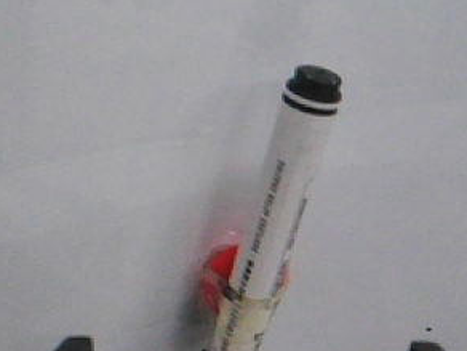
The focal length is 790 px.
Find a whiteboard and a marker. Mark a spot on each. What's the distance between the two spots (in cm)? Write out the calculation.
Whiteboard: pixel (24, 32), depth ≈ 19.0 cm
Marker: pixel (253, 294), depth ≈ 22.5 cm
Offset across the image ≈ 8.8 cm
Depth offset = 22.5 − 19.0 = 3.5 cm
Straight-line distance = √(offset across the image² + depth offset²) = √(8.8² + 3.5²) = 9.5 cm
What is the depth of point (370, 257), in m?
0.267
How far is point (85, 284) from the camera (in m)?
0.232
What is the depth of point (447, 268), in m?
0.283
